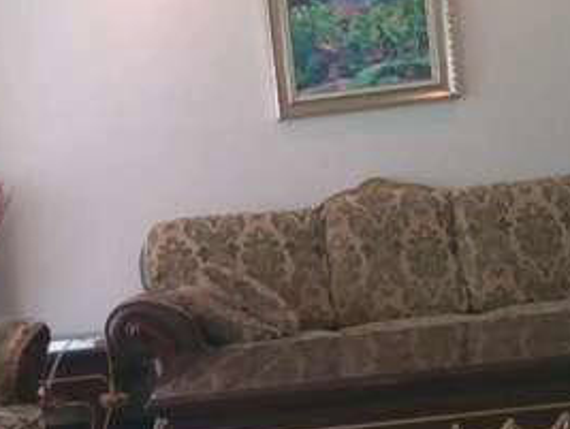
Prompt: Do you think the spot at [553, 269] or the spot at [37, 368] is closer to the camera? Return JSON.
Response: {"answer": "spot at [37, 368]"}

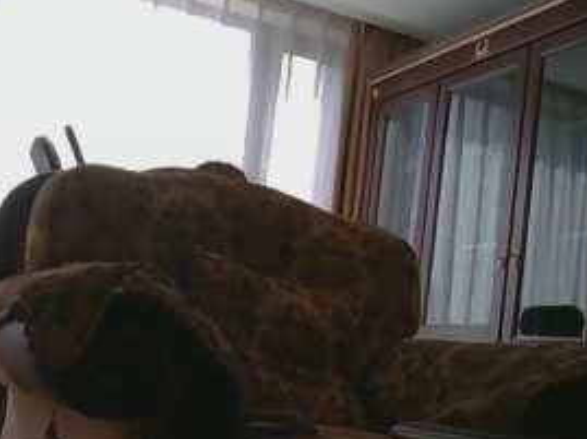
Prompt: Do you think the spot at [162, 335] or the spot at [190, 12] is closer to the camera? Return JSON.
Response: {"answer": "spot at [162, 335]"}

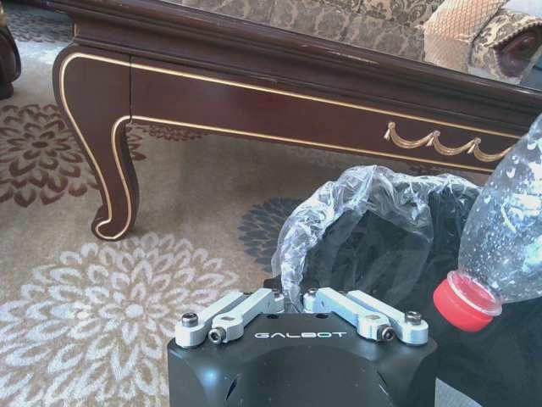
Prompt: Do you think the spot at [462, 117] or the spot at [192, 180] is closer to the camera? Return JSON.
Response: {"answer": "spot at [462, 117]"}

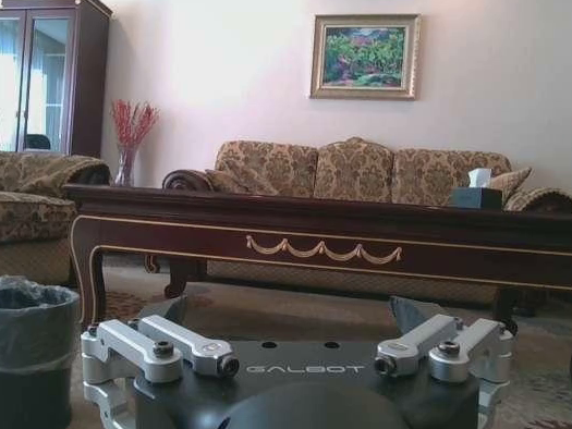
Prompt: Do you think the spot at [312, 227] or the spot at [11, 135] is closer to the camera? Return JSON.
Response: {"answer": "spot at [312, 227]"}

